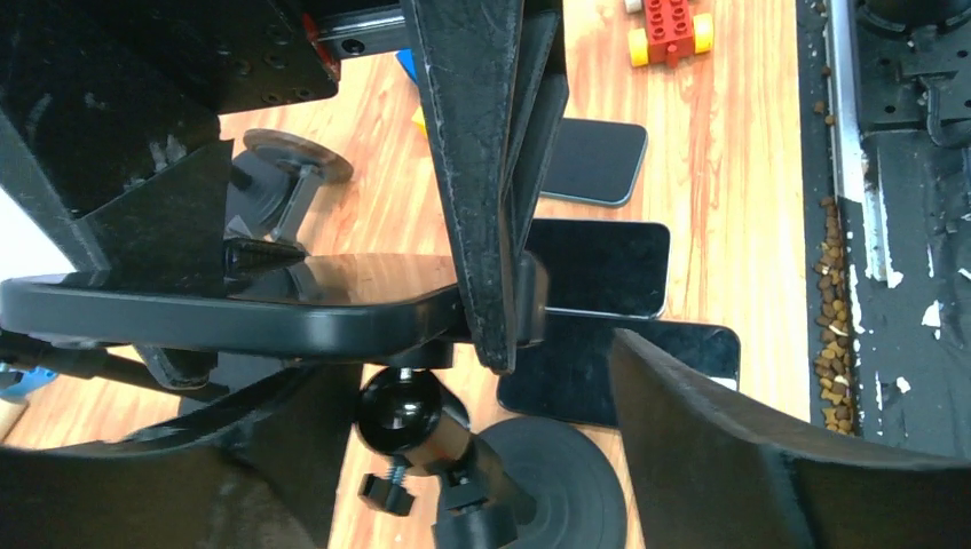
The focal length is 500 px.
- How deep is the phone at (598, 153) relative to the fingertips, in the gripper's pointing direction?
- 234 millimetres ahead.
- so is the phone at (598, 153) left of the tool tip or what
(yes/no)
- no
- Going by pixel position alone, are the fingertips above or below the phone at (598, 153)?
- In the image, the fingertips are below the phone at (598, 153).
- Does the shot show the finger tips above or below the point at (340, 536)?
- The finger tips appear above the point at (340, 536) in the shot.
